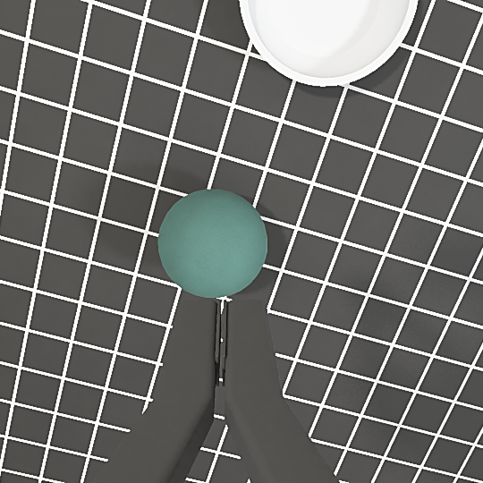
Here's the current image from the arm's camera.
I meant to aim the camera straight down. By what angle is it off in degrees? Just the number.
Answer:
18
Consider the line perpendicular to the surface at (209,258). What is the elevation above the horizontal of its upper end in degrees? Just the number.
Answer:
84
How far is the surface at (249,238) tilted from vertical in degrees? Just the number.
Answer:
41
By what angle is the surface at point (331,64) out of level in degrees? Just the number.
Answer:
41
